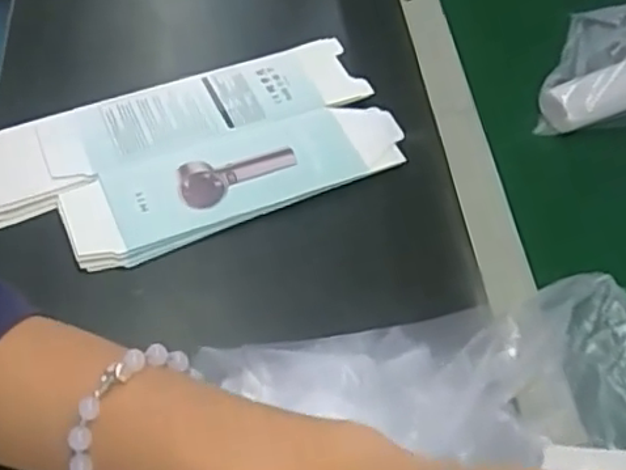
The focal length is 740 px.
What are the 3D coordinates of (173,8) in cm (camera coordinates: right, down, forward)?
(-10.9, -17.8, 56.1)

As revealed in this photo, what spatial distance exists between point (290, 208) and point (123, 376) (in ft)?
0.72

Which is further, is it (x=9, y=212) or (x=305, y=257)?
(x=305, y=257)

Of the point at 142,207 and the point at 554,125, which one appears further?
the point at 554,125

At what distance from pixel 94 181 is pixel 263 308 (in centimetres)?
13.2

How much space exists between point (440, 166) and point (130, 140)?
202 millimetres

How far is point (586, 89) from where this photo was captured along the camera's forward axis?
529 mm

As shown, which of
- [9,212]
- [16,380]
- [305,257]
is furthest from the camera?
[305,257]

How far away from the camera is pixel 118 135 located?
0.46 meters

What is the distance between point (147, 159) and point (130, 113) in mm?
41

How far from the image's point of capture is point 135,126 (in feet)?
1.53

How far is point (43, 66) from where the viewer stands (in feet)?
1.94

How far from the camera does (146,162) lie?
0.45m

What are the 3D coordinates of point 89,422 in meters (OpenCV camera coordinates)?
(-0.078, 0.066, 0.260)

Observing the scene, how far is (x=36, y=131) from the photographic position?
0.45 meters

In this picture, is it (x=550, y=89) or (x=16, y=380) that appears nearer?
(x=16, y=380)

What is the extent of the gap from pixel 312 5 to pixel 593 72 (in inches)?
8.81

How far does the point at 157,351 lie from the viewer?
0.921 ft

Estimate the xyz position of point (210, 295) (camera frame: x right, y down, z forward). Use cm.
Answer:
(-6.4, 3.7, 46.2)

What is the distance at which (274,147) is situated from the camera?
18.84 inches

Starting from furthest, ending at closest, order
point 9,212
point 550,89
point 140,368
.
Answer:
point 550,89
point 9,212
point 140,368

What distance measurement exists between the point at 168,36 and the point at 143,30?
0.066 feet

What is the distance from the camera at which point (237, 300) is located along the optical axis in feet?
1.53
